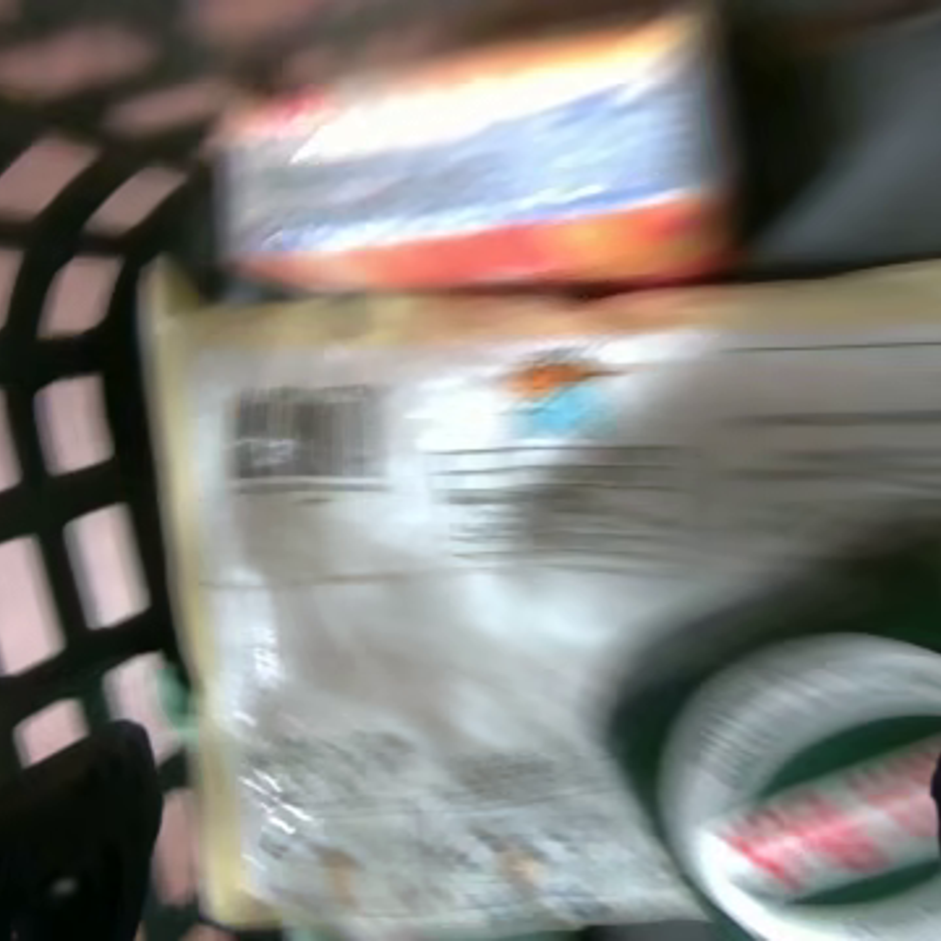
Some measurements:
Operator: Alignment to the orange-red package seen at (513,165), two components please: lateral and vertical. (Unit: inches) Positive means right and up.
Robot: -0.1, +2.3
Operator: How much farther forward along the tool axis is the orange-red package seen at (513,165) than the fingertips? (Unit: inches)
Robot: 1.7
